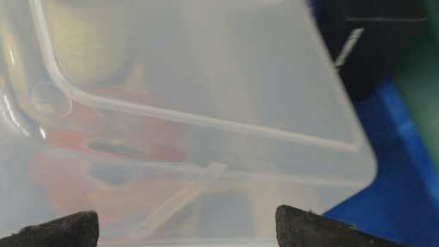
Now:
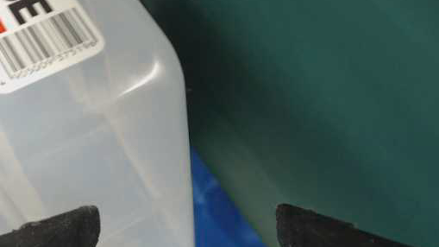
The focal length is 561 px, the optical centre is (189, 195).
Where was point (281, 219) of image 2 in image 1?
on the gripper
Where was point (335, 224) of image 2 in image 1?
on the gripper
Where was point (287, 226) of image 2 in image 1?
on the gripper
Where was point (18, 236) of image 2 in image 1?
on the gripper
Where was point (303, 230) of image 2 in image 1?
on the gripper
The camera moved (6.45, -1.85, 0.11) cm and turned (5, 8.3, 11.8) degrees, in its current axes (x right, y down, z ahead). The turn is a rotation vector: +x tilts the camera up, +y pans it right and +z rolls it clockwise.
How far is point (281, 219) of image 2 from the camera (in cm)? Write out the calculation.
Match in image 1: it moves with the camera, so can't triangulate
Depth by eye ≈ 14.9 cm
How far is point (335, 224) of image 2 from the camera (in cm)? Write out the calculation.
Match in image 1: it moves with the camera, so can't triangulate
Depth by eye ≈ 12.8 cm
